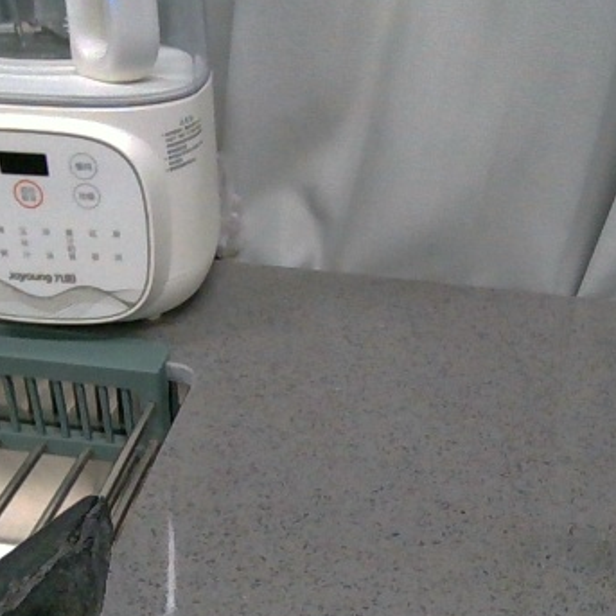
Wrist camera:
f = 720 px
Aligning the TCP with the white blender requires a shift to the left.
Looking down the gripper's axis, the fingertips are behind the white blender by 379 millimeters.
